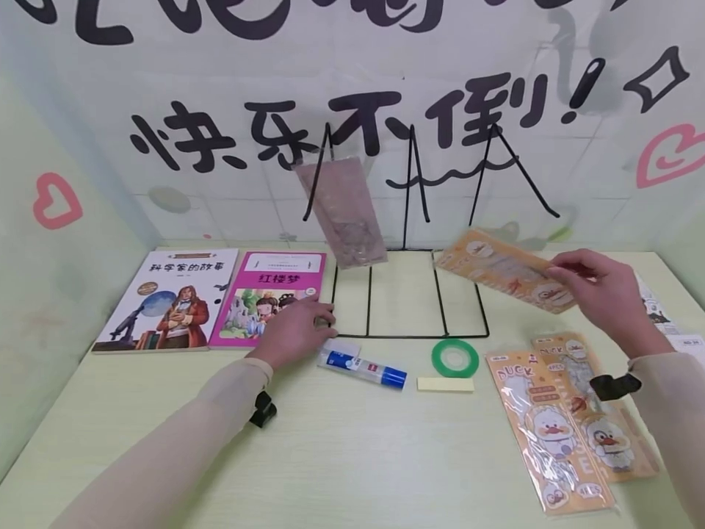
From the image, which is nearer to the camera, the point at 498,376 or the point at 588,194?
the point at 498,376

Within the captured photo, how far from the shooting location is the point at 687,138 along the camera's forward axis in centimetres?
44.6

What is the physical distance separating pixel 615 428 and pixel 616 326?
0.180m

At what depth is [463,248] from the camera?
1.319 ft

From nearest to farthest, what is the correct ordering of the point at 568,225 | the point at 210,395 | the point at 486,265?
the point at 210,395
the point at 486,265
the point at 568,225

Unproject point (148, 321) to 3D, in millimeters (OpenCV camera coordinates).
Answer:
(-319, 99, 565)

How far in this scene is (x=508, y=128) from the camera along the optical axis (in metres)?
0.452

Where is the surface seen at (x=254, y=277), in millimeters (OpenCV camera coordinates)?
(-172, 25, 620)

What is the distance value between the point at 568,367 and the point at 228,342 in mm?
503

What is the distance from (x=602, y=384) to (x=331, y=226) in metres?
0.402

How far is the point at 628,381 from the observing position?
334 millimetres

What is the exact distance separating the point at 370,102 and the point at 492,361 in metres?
0.432

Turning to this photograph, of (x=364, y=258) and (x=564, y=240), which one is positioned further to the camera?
(x=564, y=240)

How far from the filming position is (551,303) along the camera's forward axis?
452mm

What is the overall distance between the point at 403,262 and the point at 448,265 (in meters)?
0.206

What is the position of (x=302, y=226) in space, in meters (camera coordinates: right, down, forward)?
(-0.092, -0.080, 0.644)

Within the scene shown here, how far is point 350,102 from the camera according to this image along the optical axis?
1.422 feet

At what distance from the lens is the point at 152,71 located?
0.410 metres

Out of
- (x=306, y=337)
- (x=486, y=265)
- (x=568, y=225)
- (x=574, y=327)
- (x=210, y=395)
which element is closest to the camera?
(x=210, y=395)

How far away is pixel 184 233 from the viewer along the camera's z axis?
671mm

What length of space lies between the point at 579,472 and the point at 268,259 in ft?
1.869

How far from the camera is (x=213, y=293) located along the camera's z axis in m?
0.597

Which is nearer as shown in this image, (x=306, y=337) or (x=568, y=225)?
(x=306, y=337)
